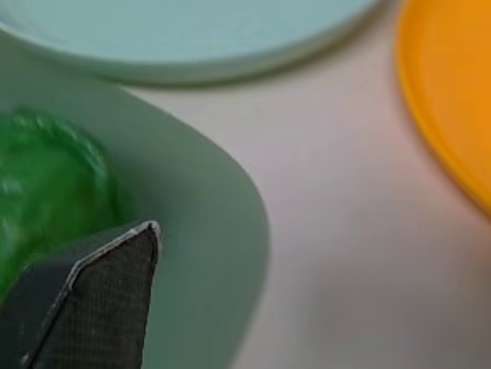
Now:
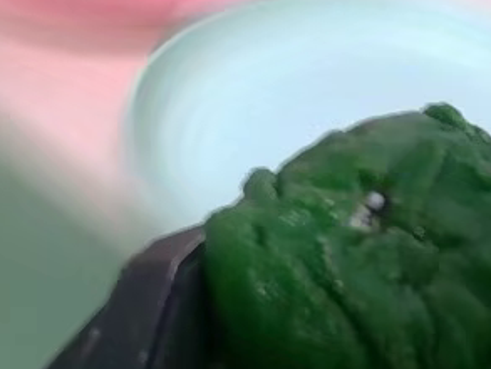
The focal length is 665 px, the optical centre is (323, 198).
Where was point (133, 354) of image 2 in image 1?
on the gripper
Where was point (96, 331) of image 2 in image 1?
on the gripper
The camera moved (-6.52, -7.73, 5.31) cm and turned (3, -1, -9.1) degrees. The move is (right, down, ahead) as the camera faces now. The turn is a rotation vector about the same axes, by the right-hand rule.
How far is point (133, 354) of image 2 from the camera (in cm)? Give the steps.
Same point in image 1: it moves with the camera, so can't triangulate
Depth ≈ 6.5 cm
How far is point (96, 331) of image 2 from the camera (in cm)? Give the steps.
Same point in image 1: it moves with the camera, so can't triangulate
Depth ≈ 6.9 cm
